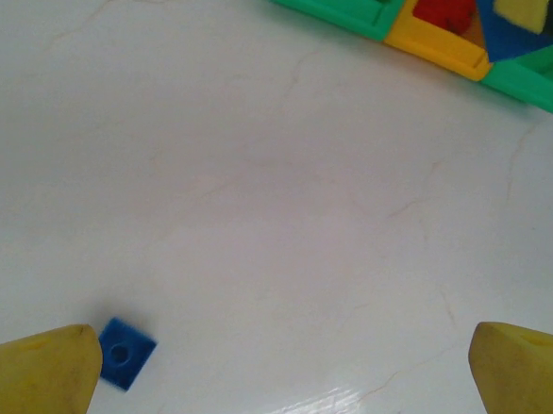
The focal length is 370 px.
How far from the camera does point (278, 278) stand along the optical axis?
11.31 inches

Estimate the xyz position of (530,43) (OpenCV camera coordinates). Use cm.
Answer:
(12.0, -7.7, 17.2)

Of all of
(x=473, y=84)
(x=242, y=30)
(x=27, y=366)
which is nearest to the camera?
(x=27, y=366)

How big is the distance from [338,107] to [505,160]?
0.707 ft

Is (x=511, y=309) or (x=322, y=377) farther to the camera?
(x=511, y=309)

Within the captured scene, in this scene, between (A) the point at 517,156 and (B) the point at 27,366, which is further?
(A) the point at 517,156

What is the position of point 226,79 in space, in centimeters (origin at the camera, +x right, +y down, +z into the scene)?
(-4.2, -10.5, 30.4)

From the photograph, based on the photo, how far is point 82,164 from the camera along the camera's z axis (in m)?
0.252

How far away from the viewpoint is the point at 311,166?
318 millimetres

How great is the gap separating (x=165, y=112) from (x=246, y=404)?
0.723 feet

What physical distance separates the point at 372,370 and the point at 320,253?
104 mm

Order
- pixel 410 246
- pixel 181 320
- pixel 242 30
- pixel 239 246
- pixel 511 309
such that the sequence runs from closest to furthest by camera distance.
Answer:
pixel 181 320, pixel 239 246, pixel 242 30, pixel 410 246, pixel 511 309

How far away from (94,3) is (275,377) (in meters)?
0.310

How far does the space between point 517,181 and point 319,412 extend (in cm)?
32.9

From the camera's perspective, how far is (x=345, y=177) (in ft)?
1.078

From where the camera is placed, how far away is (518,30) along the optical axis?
173mm

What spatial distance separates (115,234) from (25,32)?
0.154 m

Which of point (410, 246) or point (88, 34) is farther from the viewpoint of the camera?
point (410, 246)

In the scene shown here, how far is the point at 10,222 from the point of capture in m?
0.230

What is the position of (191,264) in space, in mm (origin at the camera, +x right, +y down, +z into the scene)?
(-61, 41, 265)

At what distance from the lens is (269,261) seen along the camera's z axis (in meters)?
0.287

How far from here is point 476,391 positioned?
335mm

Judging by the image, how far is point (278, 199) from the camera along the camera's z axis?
0.300 meters
